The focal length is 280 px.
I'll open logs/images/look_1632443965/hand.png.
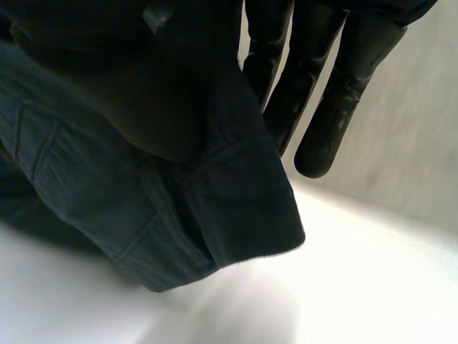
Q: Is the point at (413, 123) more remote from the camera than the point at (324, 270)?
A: yes
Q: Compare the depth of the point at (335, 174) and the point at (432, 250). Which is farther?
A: My answer is the point at (335, 174).
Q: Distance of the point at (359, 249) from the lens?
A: 38.1 centimeters or so.
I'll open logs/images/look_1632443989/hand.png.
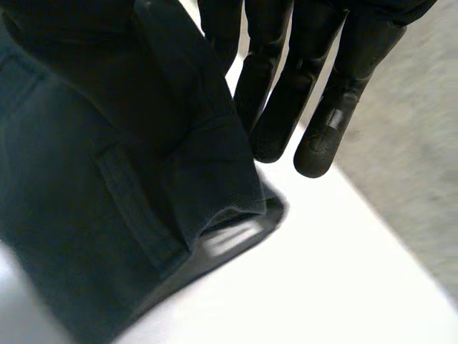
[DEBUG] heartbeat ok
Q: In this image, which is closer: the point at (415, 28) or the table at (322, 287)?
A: The table at (322, 287) is nearer the lens.
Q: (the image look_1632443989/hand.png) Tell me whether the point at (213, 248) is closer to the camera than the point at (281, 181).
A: yes
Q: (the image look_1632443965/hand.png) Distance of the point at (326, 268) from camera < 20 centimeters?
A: no
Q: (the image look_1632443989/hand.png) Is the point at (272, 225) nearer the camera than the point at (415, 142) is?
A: yes
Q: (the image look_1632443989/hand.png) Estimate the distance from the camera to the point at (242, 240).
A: Around 29.7 centimeters.
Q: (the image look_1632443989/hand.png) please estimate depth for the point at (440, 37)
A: 50.0 centimeters, roughly.
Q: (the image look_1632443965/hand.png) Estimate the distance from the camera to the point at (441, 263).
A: I'd estimate 39.9 centimeters.
